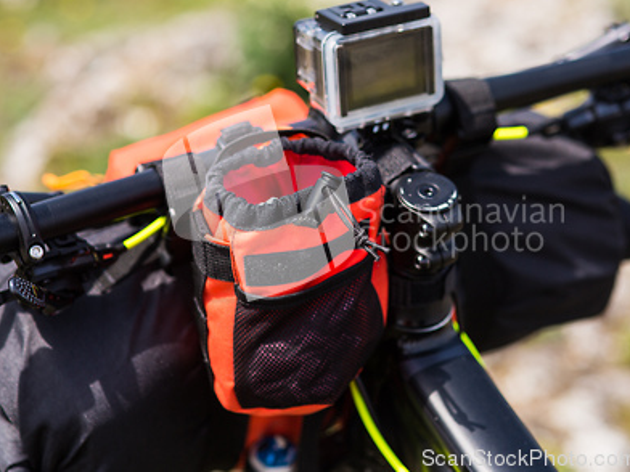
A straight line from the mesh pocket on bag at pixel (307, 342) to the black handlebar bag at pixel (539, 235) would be 8.8in long.
